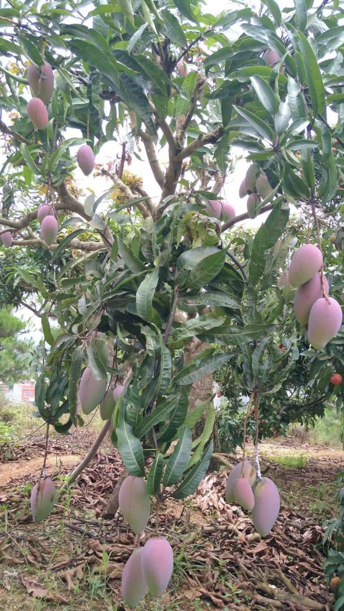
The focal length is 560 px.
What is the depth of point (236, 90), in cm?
169.7
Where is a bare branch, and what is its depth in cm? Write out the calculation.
Position in the image: (191, 110)
Edges: (178, 143), (203, 76)
Span in pixels = √((203 − 178)² + (143 − 76)²) = 72 px
True span ≈ 25.1 cm
Distance = focal length × true span / span in pixels = 560 × 25.1 / 72 = 195.2 cm
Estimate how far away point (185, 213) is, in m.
1.532
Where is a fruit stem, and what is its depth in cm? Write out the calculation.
Position in the image: (319, 245)
Edges: (313, 189), (329, 304)
Span in pixels = √((329 − 313)² + (304 − 189)²) = 116 px
True span ≈ 24.9 cm
Distance = focal length × true span / span in pixels = 560 × 24.9 / 116 = 120.2 cm
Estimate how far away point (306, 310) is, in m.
1.276
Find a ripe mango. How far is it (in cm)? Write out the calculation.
Position in the image: (134, 503)
Edges: (130, 475), (139, 534)
Span in pixels = √((139 − 130)² + (534 − 475)²) = 60 px
True span ≈ 12.0 cm
Distance = focal length × true span / span in pixels = 560 × 12.0 / 60 = 112.0 cm
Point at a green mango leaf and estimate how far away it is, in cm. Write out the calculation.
Position in the image: (312, 74)
Edges: (301, 32), (321, 111)
Span in pixels = √((321 − 301)² + (111 − 32)²) = 81 px
True span ≈ 19.2 cm
Distance = focal length × true span / span in pixels = 560 × 19.2 / 81 = 132.7 cm
